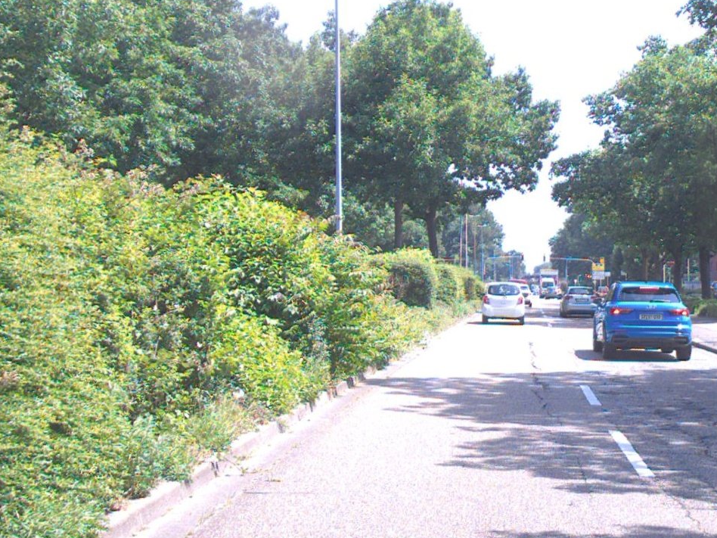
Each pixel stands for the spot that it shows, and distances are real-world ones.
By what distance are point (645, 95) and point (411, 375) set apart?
2975 centimetres

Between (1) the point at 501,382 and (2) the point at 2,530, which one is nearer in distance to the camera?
(2) the point at 2,530

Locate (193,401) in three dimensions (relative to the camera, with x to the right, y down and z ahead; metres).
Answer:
(-1.33, 1.02, 10.10)

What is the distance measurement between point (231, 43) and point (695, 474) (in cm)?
4057

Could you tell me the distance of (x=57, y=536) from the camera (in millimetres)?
6358

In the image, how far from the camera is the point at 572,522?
25.9ft

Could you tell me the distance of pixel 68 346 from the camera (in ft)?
22.3

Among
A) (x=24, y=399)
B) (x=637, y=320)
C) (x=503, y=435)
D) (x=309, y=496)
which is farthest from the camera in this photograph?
(x=637, y=320)

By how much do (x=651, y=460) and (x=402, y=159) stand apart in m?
35.3

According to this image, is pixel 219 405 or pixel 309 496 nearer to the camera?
pixel 309 496

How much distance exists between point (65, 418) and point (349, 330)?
956cm

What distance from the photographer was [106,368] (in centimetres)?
810

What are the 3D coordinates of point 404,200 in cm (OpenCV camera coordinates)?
(194, -272, 5127)

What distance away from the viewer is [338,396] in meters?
16.4

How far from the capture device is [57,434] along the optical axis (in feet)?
22.3

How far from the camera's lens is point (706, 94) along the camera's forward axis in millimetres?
43950

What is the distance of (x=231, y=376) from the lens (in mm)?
11516

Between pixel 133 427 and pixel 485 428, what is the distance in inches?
229

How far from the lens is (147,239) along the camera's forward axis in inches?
415

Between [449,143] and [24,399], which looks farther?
[449,143]

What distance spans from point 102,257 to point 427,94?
4110 cm

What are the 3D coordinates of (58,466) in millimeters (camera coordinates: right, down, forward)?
(-1610, 1018, 6785)

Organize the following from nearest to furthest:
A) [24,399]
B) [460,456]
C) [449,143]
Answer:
1. [24,399]
2. [460,456]
3. [449,143]
